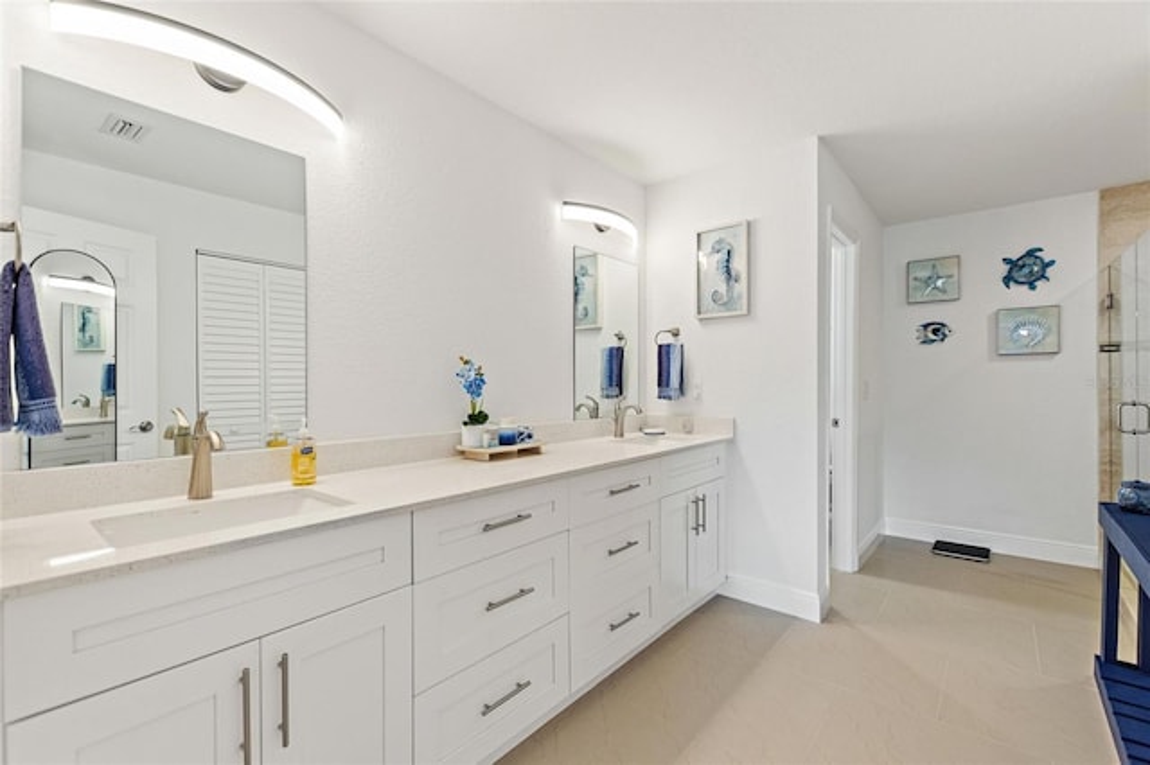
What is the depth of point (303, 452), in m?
1.54
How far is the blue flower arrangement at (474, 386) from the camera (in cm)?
208.0
